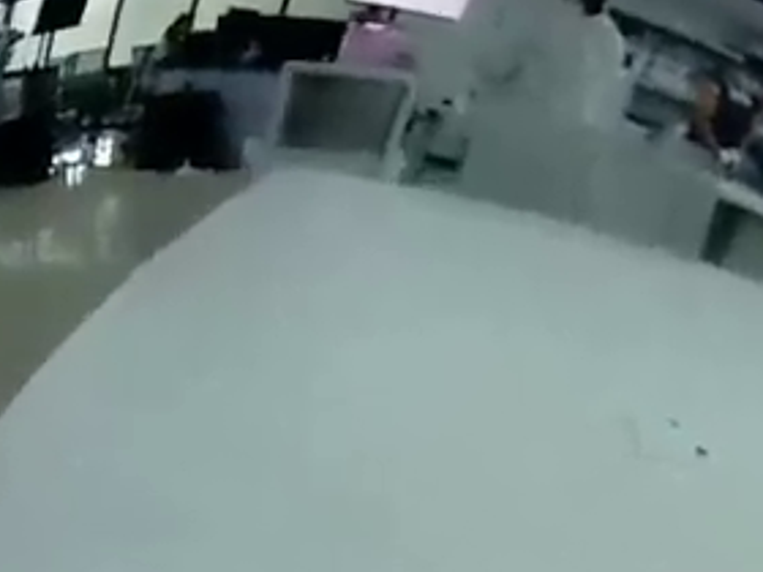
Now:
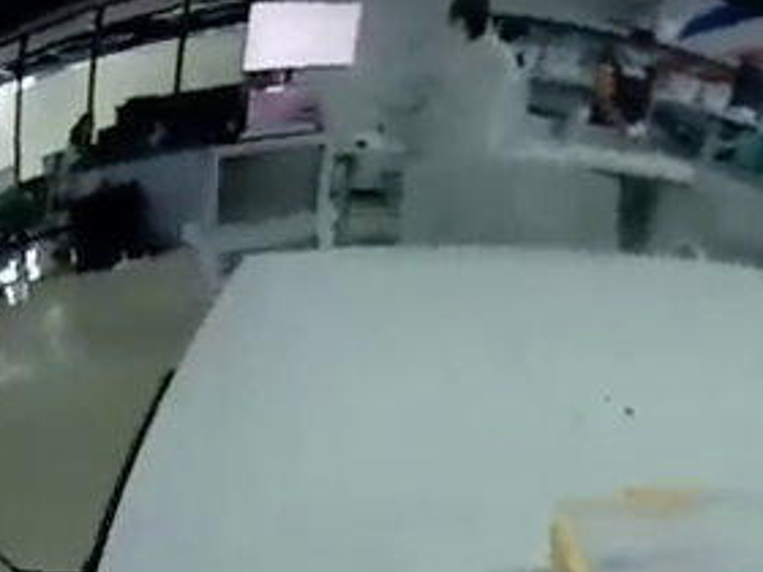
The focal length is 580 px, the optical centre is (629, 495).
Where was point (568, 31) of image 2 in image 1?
[681, 44]
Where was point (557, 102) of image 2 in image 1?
[656, 112]
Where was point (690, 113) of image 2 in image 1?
out of view
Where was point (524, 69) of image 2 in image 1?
[630, 71]
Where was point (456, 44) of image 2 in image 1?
[566, 15]
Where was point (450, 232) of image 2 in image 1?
[521, 196]
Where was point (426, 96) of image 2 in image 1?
[526, 65]
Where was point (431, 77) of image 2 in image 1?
[534, 43]
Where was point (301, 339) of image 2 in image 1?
[306, 265]
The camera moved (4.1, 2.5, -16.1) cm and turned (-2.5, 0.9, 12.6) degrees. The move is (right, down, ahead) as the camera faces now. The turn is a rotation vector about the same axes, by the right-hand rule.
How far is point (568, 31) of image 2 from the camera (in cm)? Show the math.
In image 1: (681, 44)
Lens distortion: too large to triangulate
Depth ≈ 347.6 cm
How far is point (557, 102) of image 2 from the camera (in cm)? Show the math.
In image 1: (656, 112)
Lens distortion: too large to triangulate
Depth ≈ 383.8 cm
